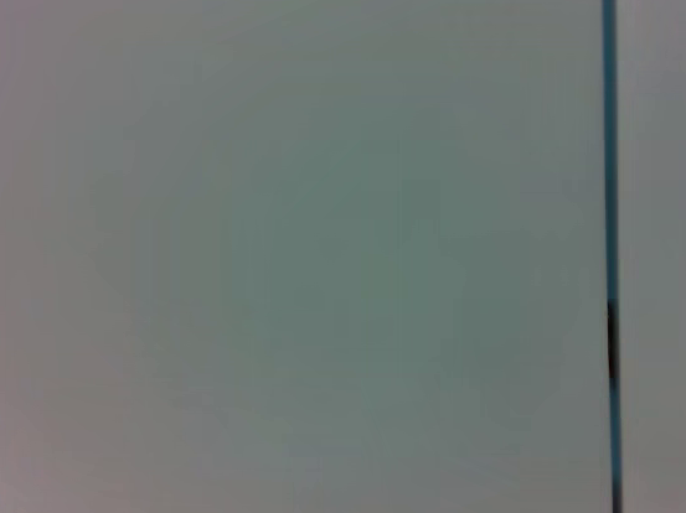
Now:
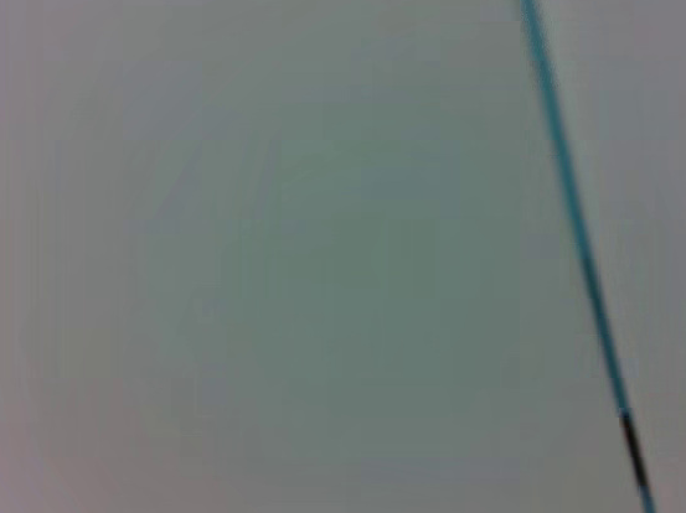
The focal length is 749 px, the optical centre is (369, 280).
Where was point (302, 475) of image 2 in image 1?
out of view
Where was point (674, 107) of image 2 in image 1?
out of view
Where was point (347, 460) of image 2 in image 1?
out of view
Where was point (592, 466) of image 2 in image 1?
out of view
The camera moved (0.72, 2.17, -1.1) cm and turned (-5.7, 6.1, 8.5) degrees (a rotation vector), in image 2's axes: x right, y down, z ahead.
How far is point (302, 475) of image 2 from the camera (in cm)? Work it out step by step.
Match in image 1: out of view, so can't triangulate
Estimated depth ≈ 39.4 cm
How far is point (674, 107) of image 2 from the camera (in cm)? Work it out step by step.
Match in image 1: out of view, so can't triangulate
Estimated depth ≈ 34.4 cm
